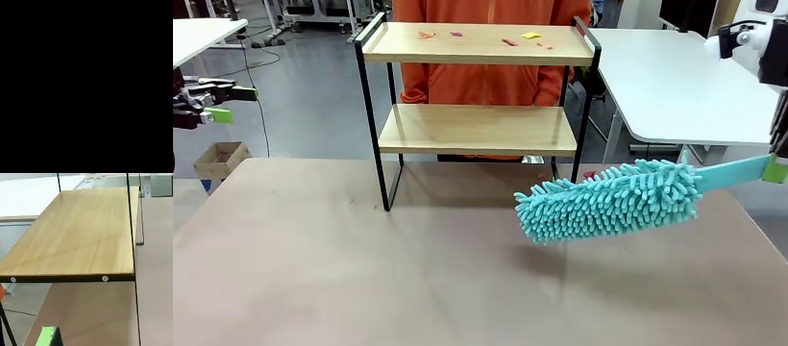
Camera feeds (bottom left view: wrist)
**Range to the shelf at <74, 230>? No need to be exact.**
Its depth is about 20 inches.

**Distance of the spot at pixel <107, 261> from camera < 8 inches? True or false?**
false

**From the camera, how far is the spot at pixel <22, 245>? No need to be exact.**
It's roughly 19 inches from the lens.

